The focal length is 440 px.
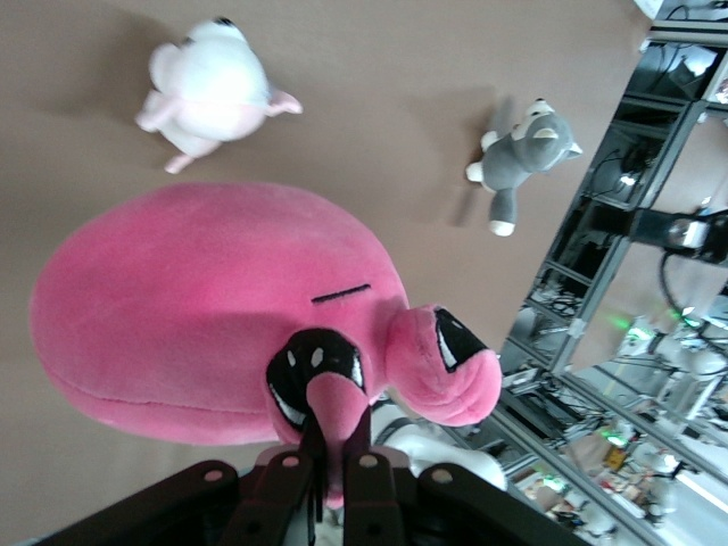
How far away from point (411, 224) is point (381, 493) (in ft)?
2.673

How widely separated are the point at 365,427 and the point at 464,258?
962 mm

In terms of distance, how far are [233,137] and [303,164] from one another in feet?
0.726

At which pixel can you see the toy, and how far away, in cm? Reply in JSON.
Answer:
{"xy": [205, 308], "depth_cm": 18.2}

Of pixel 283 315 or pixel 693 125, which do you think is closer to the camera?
pixel 283 315

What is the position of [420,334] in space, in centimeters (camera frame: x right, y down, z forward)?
(2.3, 2.5, 19.3)

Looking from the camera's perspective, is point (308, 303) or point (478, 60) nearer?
point (308, 303)

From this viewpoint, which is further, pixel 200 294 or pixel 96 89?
pixel 96 89

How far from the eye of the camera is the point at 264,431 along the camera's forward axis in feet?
0.593

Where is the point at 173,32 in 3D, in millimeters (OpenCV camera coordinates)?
(-224, -284, 505)

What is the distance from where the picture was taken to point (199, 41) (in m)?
0.407

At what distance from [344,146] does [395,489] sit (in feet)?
2.176

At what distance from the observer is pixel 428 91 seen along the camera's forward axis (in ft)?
2.536

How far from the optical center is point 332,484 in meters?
0.129

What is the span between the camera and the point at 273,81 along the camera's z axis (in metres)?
0.599

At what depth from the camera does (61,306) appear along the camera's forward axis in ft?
0.592

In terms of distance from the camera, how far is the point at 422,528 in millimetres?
109

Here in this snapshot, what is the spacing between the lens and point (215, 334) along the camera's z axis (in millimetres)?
179
